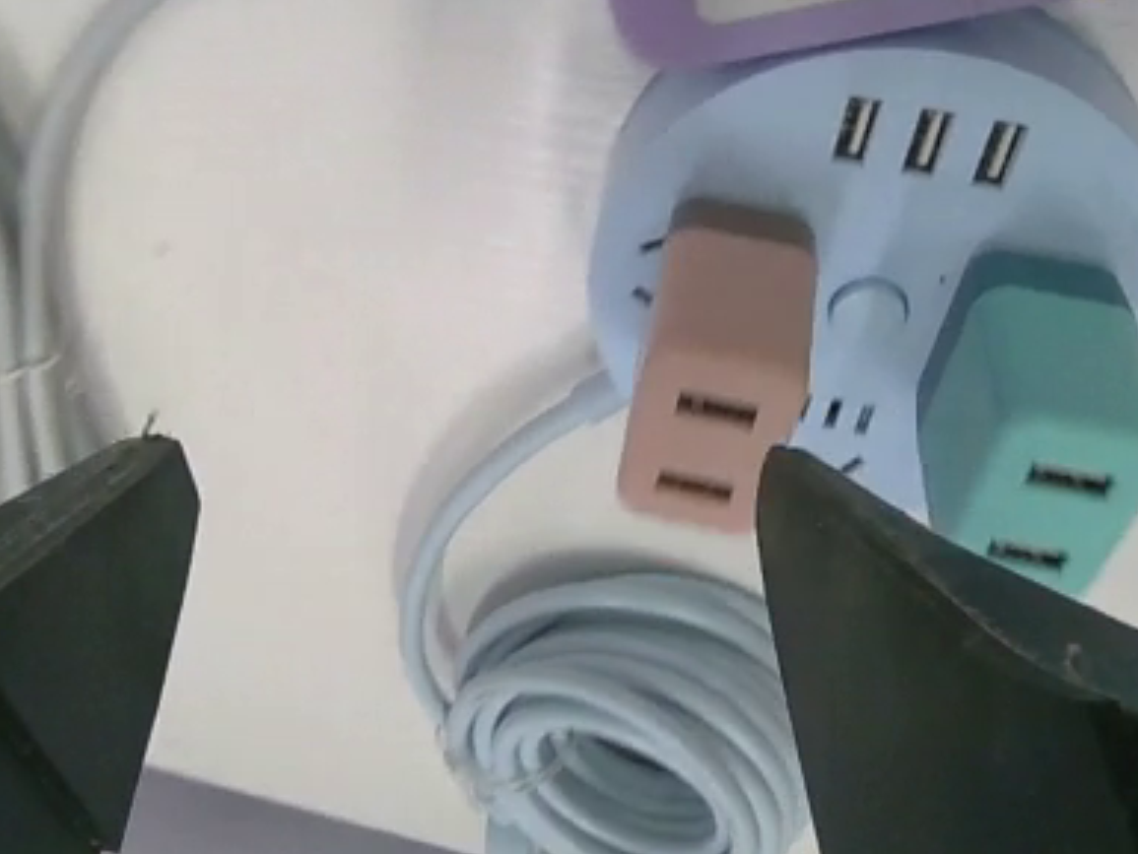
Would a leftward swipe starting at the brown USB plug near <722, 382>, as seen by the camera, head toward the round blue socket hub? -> no
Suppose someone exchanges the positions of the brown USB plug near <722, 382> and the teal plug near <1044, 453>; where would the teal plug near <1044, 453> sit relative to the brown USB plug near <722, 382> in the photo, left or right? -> left
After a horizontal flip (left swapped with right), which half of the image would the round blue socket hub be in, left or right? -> left
